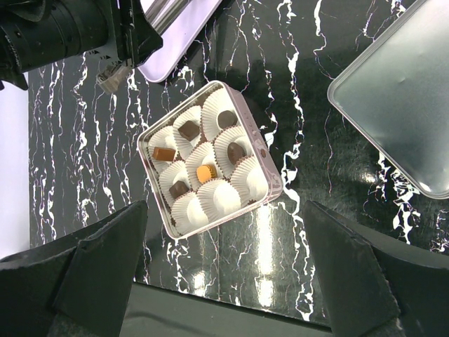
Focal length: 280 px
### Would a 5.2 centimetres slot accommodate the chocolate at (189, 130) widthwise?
yes

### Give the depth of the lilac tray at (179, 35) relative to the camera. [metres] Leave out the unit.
0.477

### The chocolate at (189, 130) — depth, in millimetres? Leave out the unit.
441

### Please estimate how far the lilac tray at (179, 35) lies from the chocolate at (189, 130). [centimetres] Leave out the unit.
17.6

